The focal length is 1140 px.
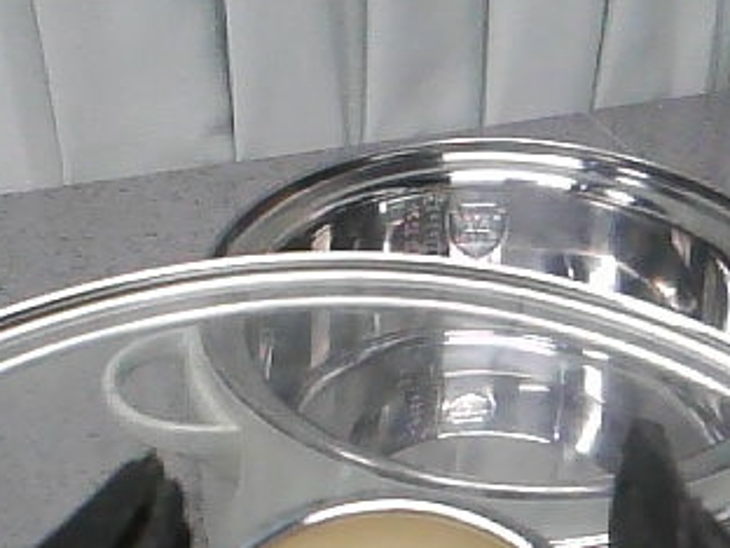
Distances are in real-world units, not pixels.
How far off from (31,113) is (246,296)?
1.904 ft

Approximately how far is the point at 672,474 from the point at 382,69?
71.6 centimetres

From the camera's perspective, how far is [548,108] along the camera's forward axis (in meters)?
0.873

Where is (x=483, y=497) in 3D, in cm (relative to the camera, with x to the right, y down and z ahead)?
(3.4, 6.4, 32.5)

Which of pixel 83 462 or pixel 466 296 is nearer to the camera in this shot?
pixel 466 296

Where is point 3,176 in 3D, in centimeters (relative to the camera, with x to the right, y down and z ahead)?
(-23.5, -6.3, 76.5)

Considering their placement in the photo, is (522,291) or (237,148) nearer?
(522,291)

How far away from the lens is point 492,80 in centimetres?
84.5

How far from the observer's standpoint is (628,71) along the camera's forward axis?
0.877 metres

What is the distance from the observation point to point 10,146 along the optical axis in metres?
0.755

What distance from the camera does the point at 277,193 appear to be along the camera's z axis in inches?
19.11

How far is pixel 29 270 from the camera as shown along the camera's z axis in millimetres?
689

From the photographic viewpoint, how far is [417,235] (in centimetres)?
51.2

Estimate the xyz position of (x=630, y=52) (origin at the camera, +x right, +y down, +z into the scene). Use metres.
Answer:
(0.202, -0.168, 0.869)

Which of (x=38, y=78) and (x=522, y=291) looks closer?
(x=522, y=291)

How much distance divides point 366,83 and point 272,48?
7.7cm

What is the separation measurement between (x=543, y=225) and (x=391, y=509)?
41.5 cm

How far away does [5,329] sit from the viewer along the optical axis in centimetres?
19.2

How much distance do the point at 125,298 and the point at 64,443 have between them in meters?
0.348

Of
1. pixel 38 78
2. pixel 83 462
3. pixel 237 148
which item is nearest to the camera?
pixel 83 462

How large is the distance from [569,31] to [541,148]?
1.170 feet

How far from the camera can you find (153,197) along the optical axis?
0.766m

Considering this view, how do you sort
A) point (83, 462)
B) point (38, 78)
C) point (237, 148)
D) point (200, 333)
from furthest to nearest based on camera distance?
point (237, 148) > point (38, 78) > point (83, 462) > point (200, 333)
